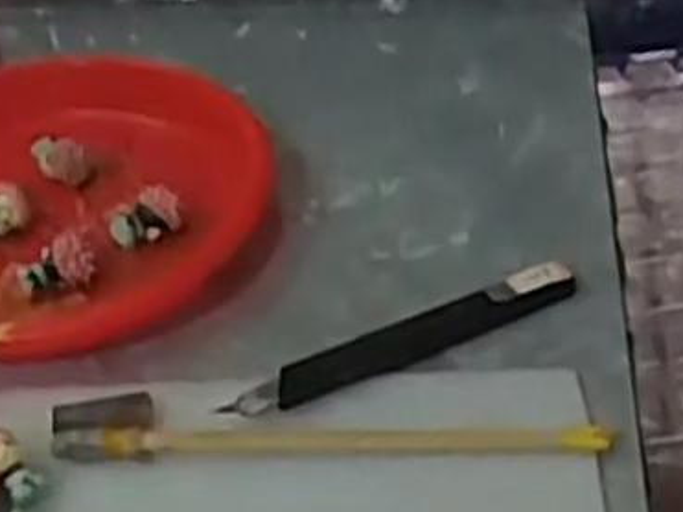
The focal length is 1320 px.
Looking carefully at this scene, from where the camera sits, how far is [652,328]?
919 millimetres

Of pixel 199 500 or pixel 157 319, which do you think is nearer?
pixel 199 500

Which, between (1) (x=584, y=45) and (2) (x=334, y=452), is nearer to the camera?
(2) (x=334, y=452)

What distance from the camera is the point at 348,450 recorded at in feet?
1.431

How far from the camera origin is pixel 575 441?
1.412 ft

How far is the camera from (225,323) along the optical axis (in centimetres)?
48.8

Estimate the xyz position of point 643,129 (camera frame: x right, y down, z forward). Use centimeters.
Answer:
(24.7, -10.3, 106.8)

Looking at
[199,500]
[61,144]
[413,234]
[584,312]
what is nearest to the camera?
[199,500]

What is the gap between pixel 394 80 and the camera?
2.243 ft

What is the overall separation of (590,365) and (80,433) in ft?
0.580

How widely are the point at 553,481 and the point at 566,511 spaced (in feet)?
0.041

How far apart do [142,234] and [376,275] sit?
0.094m

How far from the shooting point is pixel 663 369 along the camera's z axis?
2.754 ft

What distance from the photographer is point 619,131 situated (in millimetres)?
1060

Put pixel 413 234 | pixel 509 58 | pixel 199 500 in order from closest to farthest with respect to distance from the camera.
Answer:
pixel 199 500, pixel 509 58, pixel 413 234

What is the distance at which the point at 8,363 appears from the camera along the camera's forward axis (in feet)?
1.569

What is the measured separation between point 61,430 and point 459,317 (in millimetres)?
145

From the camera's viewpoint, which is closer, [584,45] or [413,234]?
[584,45]

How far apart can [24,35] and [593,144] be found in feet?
1.036

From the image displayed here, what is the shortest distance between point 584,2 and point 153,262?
0.909ft

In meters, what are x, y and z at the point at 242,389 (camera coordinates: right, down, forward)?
(-0.034, 0.046, 0.455)

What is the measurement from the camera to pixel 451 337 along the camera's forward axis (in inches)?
18.67

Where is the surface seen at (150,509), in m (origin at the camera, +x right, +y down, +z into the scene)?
(-0.061, 0.080, 0.423)
